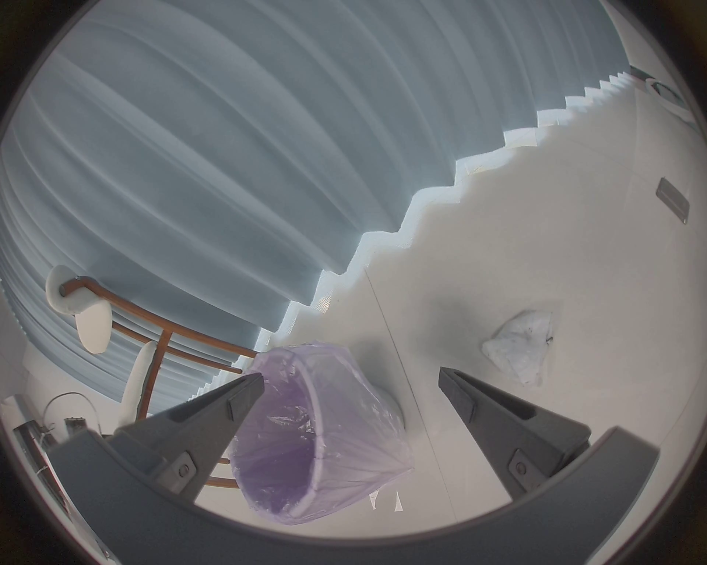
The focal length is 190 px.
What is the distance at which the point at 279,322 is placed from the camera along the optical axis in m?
0.70

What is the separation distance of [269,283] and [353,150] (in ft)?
1.39

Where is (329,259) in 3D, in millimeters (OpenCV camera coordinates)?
(-67, -68, 544)

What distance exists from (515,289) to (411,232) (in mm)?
311

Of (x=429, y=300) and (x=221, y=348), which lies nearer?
(x=429, y=300)

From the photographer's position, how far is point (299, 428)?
26.6 centimetres

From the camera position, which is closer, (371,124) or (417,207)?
(371,124)

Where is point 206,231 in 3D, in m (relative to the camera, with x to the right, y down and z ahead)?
(-0.360, -0.125, 0.390)

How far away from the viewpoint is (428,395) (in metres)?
0.30

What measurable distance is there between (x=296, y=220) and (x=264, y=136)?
0.691 ft

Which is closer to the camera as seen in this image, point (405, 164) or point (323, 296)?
point (405, 164)

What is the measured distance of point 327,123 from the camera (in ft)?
0.98

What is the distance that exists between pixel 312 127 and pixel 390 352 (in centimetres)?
49.4

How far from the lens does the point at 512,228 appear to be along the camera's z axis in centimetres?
32.4

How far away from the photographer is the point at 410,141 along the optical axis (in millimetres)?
394

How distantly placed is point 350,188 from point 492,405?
1.585 feet

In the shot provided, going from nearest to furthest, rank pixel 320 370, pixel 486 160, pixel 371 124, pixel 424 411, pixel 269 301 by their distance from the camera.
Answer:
pixel 320 370
pixel 424 411
pixel 371 124
pixel 486 160
pixel 269 301

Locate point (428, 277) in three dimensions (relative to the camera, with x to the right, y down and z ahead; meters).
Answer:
(0.174, -0.012, 0.420)

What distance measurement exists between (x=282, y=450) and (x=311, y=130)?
58.2 centimetres

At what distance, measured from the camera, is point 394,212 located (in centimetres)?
48.5

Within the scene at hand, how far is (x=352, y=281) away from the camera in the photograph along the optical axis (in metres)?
0.58

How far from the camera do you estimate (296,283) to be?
1.901 ft

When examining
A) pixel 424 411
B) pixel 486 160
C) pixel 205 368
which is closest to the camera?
pixel 424 411
